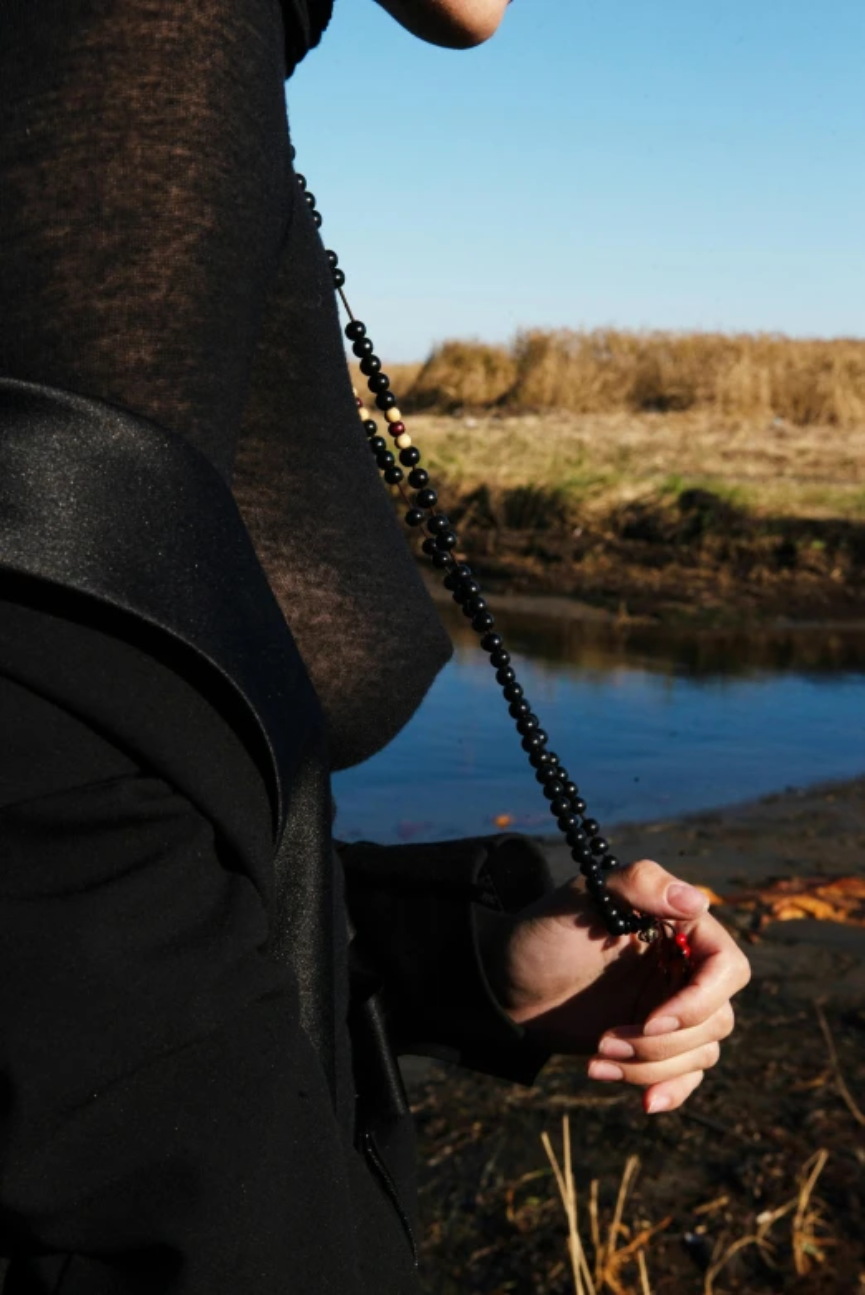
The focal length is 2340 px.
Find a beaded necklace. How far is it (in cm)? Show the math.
Position in the image: (484, 625)
Endpoints: (292, 148), (663, 962)
Size in pixels = √((663 - 292)² + (962 - 148)²) = 895 px
Real size ≈ 41.0 cm
Depth = focal length × real size / size in pixels = 2340 × 41.0 / 895 = 107.2 cm
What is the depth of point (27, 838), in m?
0.788
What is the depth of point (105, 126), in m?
0.816
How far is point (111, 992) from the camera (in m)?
0.789
